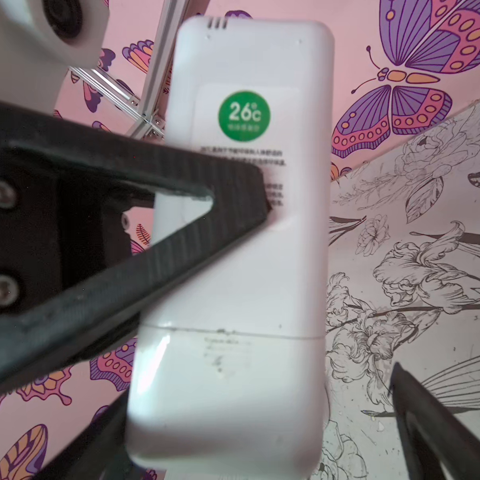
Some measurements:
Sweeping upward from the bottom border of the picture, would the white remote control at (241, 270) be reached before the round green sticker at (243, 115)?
yes
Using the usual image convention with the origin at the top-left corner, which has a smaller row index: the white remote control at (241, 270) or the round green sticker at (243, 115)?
the round green sticker
